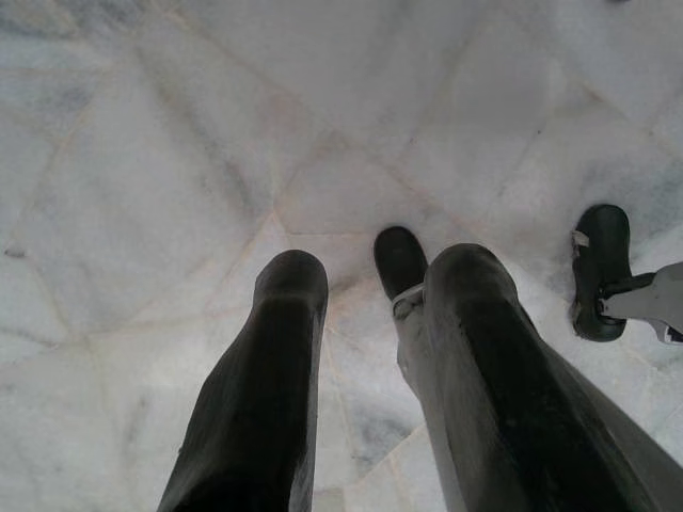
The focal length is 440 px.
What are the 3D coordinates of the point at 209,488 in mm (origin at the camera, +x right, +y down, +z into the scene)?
(-23, 39, 73)

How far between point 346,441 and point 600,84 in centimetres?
61.7

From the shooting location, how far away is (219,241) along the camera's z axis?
62.8cm

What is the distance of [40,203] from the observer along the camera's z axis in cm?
63.4

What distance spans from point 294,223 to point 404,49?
27.7 cm

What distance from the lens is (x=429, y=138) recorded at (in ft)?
1.943

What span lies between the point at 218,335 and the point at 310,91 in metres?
0.374

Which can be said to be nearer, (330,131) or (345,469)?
(330,131)

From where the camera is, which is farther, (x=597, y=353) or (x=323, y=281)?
(x=597, y=353)

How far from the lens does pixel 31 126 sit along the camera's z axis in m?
0.618

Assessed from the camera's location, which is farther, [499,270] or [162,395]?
[162,395]

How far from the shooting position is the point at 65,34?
59.7 centimetres

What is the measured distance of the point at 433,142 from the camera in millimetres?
593

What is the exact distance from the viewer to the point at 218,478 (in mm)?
71

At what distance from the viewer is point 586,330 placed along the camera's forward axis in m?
0.592

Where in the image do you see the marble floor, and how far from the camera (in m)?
[160,160], 0.615 m

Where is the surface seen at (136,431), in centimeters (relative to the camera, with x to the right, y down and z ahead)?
(-32.6, 27.1, 68.0)

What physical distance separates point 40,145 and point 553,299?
0.766 meters
